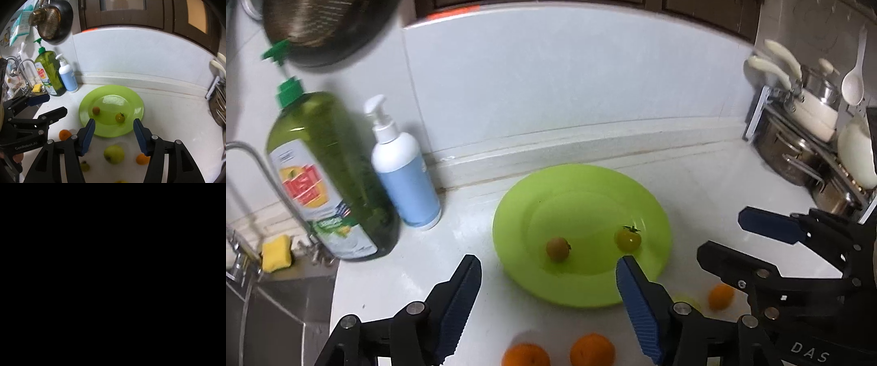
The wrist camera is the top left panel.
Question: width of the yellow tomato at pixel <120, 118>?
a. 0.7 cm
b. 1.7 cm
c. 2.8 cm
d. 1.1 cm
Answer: c

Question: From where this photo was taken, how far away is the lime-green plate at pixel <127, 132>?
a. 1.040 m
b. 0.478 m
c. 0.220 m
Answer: c

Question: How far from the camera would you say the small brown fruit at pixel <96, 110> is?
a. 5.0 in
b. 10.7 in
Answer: b

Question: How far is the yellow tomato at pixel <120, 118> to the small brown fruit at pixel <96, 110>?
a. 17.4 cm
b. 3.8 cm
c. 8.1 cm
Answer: c

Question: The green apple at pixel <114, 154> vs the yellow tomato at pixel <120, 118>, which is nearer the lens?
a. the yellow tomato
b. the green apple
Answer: b

